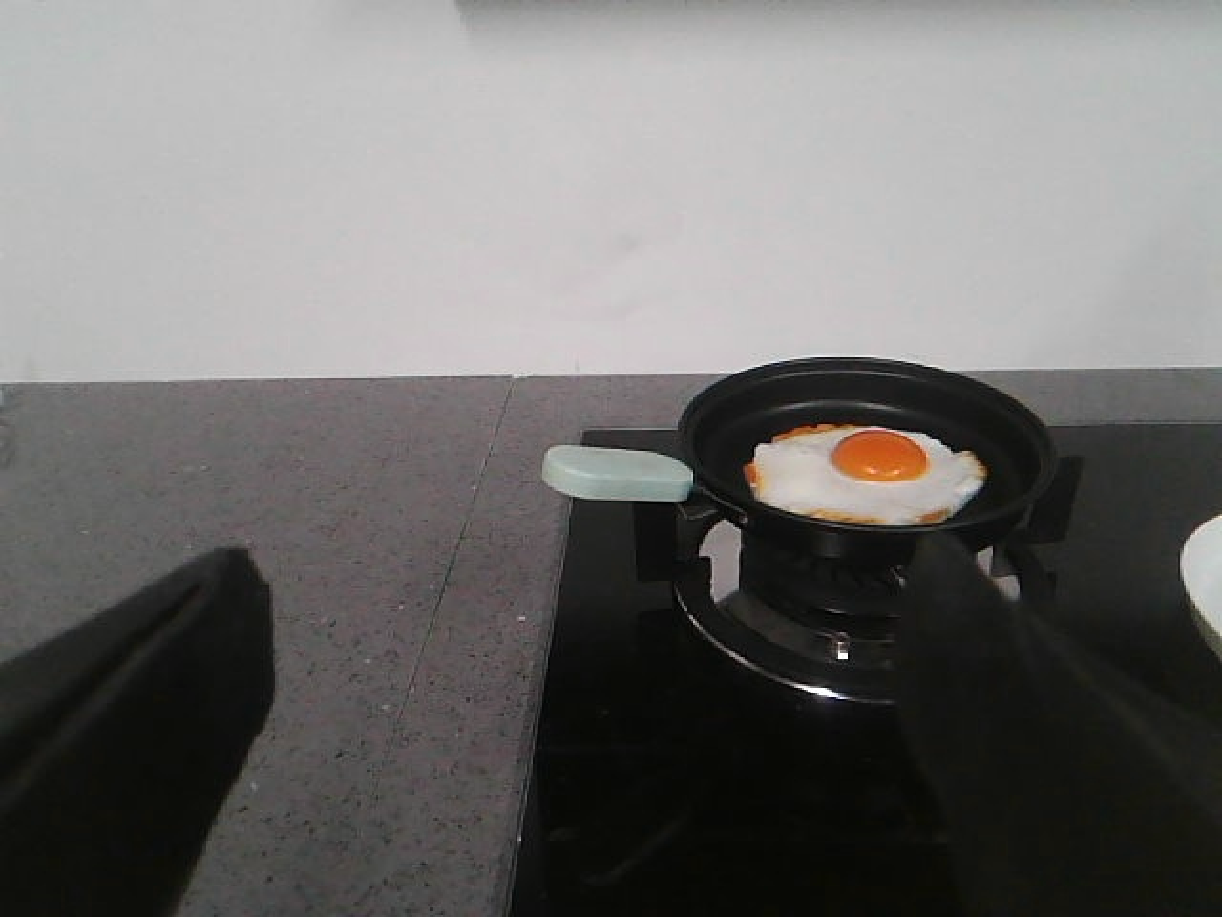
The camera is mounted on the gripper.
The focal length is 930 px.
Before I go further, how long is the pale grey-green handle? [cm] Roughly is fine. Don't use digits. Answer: six centimetres
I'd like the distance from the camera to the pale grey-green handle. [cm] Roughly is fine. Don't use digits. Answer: thirty-five centimetres
